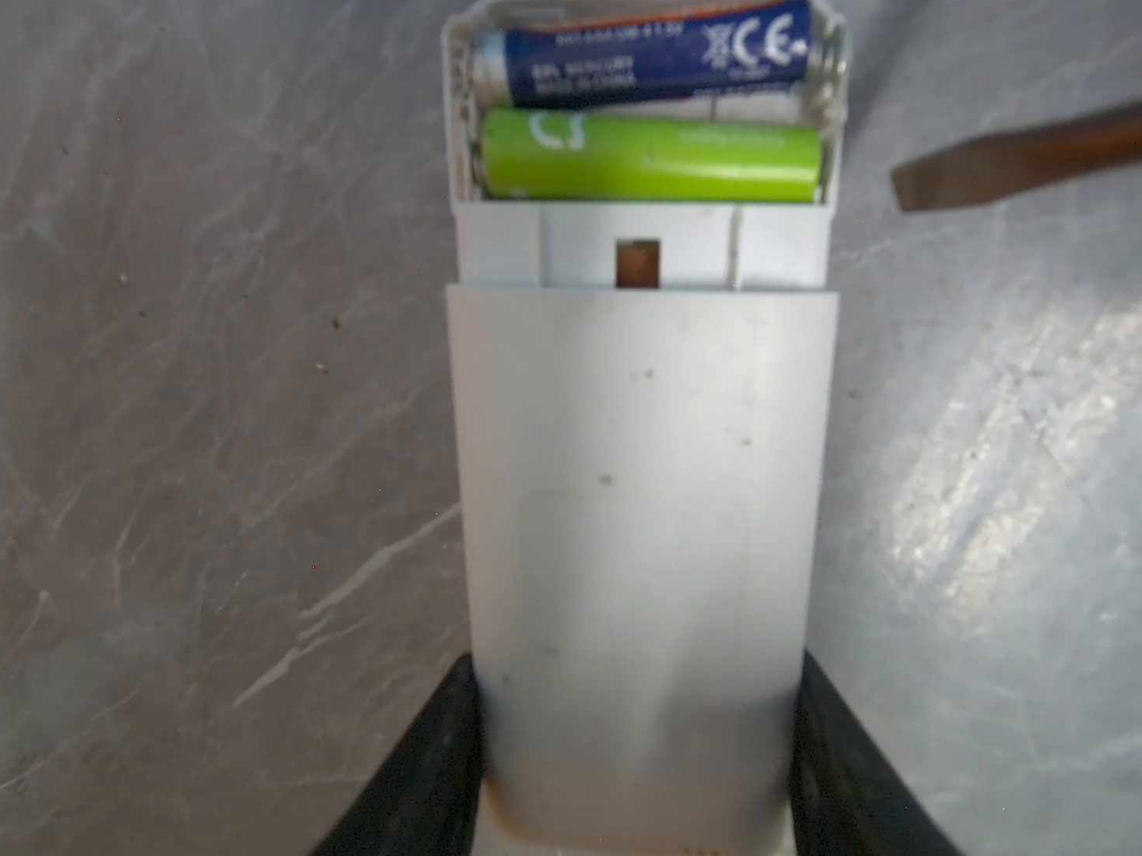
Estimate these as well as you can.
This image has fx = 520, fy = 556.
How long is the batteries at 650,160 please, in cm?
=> approximately 4.4 centimetres
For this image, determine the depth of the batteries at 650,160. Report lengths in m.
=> approximately 0.067 metres
